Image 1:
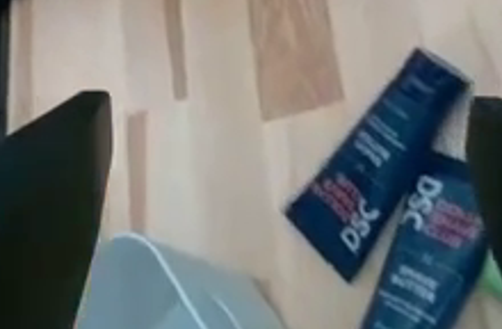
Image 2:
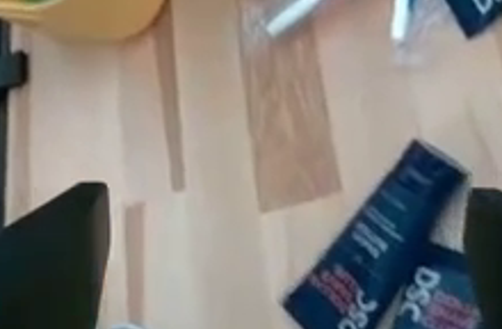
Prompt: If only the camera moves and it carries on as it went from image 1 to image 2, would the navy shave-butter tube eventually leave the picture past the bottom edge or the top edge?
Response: the bottom edge

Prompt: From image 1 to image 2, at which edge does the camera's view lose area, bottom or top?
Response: bottom

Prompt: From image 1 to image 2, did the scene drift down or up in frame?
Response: down

